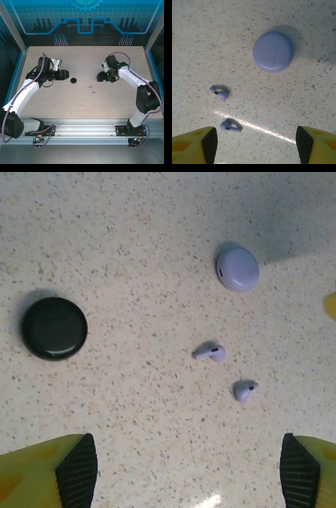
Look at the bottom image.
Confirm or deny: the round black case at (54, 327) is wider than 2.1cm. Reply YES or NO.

YES

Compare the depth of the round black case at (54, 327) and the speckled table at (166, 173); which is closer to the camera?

The nearer one is the round black case.

